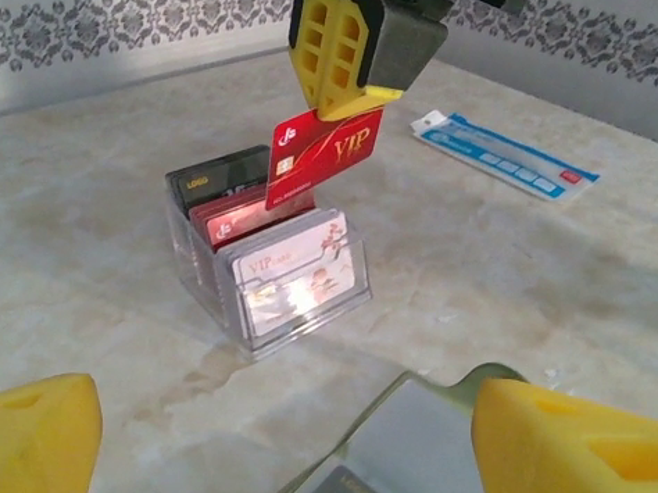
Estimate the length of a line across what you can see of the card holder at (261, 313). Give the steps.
Real size ≈ 13.8 cm
Opposite edges: (177, 272), (368, 299)
Size in the image = sqrt((368 - 177)^2 + (299 - 272)^2) = 193 px
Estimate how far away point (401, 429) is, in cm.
29.4
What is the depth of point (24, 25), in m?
0.60
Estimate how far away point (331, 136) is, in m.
0.29
